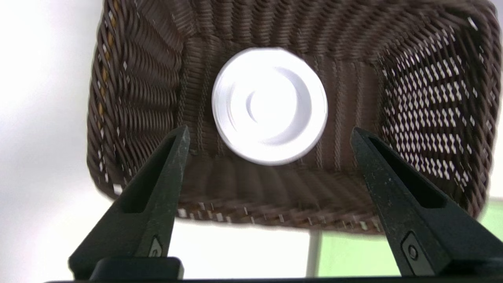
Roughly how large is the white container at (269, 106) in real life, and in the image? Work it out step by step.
Real size ≈ 11.7 cm
Edge pixels: (269, 48), (269, 165)
Apparent size = 165 − 48 = 117 px
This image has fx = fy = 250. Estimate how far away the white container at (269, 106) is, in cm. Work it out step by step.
Depth = focal length × real size ÷ apparent size = 250 × 11.7 ÷ 117 = 25.0 cm
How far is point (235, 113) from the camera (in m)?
0.25
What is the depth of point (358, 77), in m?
0.29
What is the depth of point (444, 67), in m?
0.23
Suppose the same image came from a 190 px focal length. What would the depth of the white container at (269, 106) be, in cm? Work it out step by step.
Depth = focal length × real size ÷ apparent size = 190 × 11.7 ÷ 117 = 19.0 cm
